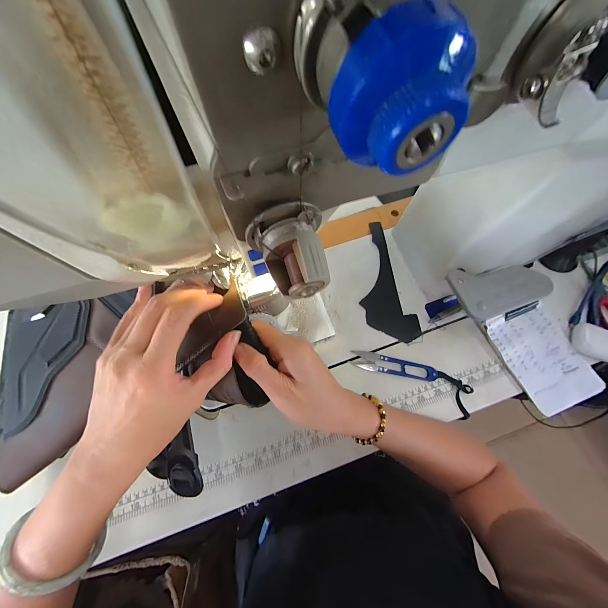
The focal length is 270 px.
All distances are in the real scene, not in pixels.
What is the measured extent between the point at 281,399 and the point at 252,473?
0.195 meters

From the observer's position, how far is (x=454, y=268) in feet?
1.132

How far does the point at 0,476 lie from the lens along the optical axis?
253 mm

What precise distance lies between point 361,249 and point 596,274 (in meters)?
0.382

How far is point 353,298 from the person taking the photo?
425 mm

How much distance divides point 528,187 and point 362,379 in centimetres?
28.0

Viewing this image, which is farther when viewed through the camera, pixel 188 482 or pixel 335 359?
pixel 335 359

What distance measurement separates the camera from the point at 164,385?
0.568 feet

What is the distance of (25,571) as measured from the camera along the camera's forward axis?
0.178 m

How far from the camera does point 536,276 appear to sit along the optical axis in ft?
1.081

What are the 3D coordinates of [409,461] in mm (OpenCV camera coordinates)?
(112, 167, 286)

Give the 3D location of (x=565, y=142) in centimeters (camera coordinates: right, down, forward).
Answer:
(18.4, -11.3, 19.0)

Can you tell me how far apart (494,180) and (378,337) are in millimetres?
236

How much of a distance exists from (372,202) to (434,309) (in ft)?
0.815

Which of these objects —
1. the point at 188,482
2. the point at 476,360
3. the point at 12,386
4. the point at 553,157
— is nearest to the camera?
the point at 553,157

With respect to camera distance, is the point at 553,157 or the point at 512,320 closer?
the point at 553,157

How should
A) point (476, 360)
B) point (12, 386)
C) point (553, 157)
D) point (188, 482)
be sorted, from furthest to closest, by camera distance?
point (476, 360) → point (12, 386) → point (188, 482) → point (553, 157)

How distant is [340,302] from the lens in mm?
422

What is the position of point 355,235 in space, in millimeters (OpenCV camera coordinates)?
(87, -117, 459)

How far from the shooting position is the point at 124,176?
2.90 inches

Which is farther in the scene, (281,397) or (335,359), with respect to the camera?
(335,359)

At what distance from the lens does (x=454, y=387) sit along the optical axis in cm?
37.4

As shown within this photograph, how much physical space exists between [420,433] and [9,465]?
0.404m
